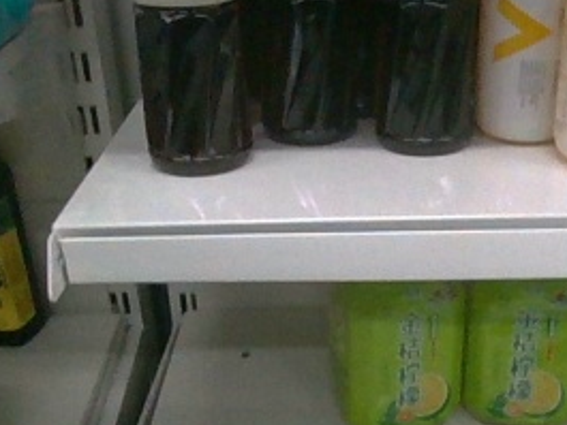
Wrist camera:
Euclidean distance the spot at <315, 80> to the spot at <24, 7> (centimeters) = 24.0
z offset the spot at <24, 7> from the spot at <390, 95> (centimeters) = 11.5
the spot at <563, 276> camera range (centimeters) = 47.5
